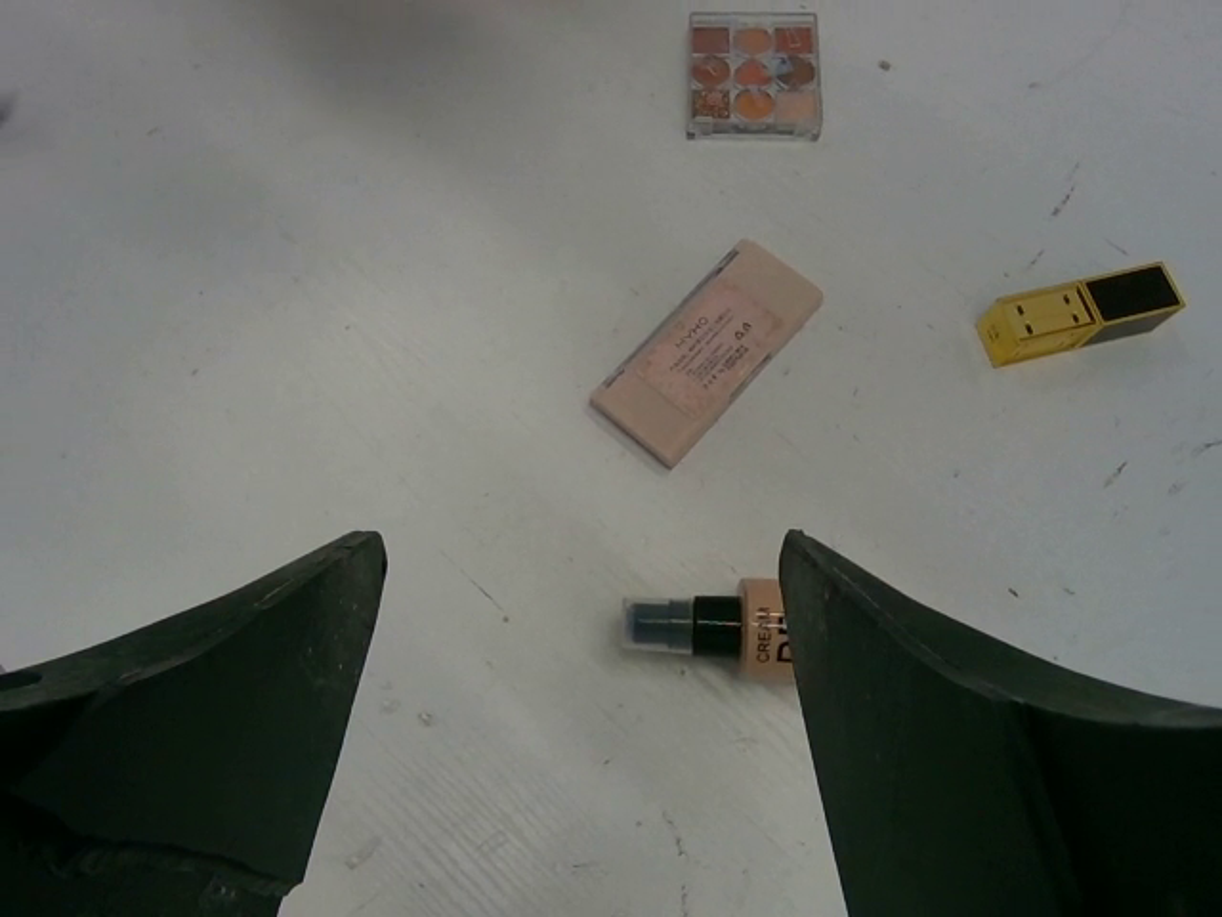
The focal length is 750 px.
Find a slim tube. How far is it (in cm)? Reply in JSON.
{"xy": [718, 627], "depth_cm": 26.8}
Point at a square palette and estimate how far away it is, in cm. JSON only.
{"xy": [755, 73], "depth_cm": 37.1}
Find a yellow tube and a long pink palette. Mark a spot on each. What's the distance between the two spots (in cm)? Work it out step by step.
Yellow tube: pixel (1079, 312), depth: about 30.7 cm
Long pink palette: pixel (707, 352), depth: about 32.0 cm
Difference across the image: about 15.4 cm
Depth difference = 32.0 - 30.7 = 1.3 cm
Straight-line distance = sqrt(difference across the image^2 + depth difference^2) = sqrt(15.4^2 + 1.3^2) = 15.5 cm
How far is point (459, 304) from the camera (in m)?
0.344
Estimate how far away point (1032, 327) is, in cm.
30.7
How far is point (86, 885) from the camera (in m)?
0.070
